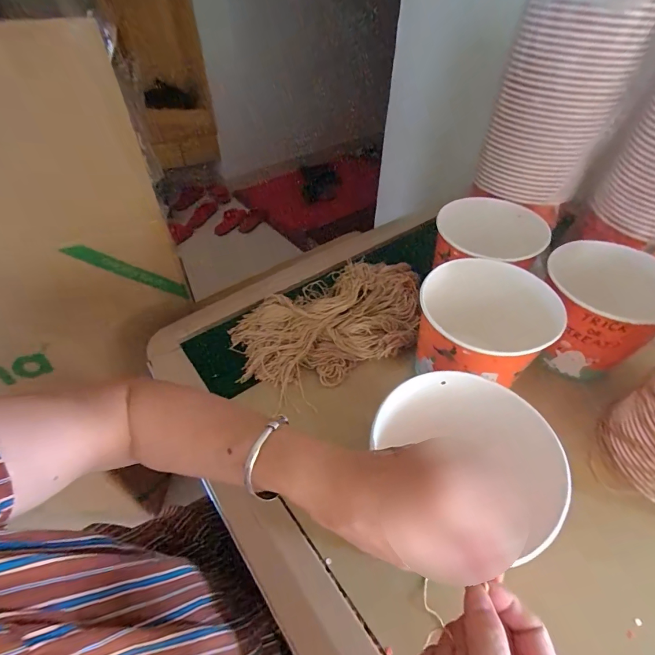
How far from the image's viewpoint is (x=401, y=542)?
0.227 m

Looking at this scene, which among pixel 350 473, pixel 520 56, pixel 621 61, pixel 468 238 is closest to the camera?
pixel 350 473

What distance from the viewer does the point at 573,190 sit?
57.0 cm

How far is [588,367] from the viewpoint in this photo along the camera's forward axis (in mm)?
503

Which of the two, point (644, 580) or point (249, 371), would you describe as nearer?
point (644, 580)

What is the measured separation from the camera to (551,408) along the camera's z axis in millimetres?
472

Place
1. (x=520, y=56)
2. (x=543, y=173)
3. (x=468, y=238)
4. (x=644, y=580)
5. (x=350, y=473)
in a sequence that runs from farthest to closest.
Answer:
1. (x=468, y=238)
2. (x=543, y=173)
3. (x=520, y=56)
4. (x=644, y=580)
5. (x=350, y=473)

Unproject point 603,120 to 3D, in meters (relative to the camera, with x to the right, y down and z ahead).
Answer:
(0.371, -0.278, 0.501)

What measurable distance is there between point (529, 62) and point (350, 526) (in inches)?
23.73

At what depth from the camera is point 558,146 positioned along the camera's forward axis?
53.9cm

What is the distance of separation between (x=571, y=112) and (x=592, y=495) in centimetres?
49.1

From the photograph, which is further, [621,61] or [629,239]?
[629,239]

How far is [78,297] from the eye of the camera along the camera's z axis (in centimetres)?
56.1

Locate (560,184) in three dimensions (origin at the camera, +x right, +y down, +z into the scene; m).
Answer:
(0.346, -0.212, 0.553)

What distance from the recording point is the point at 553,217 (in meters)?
0.594

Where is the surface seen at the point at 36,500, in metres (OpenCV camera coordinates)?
(-0.202, 0.120, 0.260)

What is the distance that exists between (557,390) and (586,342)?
0.074 meters

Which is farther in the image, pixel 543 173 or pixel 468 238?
pixel 468 238

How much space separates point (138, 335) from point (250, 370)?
248mm

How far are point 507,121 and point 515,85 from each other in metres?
0.045

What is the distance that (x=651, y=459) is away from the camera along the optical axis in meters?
0.389

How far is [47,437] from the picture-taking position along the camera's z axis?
26.6cm

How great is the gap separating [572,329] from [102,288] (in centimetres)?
65.5
